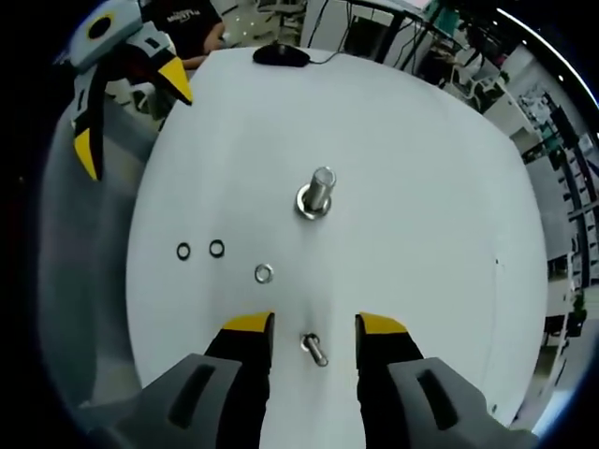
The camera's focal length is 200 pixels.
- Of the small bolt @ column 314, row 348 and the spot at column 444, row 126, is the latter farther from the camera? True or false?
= True
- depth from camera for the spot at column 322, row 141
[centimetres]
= 24.3
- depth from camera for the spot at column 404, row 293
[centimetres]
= 20.7
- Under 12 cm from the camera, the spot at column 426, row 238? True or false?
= False
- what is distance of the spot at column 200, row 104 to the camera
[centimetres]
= 23.7
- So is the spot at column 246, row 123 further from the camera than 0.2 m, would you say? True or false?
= True
